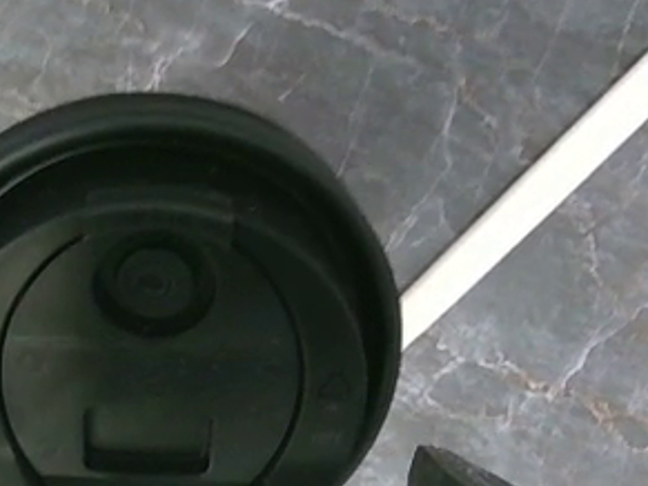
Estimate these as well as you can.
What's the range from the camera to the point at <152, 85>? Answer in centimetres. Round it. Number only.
23
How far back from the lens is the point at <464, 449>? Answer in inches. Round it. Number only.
11
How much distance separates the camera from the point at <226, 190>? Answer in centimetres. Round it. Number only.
13
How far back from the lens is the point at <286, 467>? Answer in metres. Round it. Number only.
0.14
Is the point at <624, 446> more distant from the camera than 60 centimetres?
No
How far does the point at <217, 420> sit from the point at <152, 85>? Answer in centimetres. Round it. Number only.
11
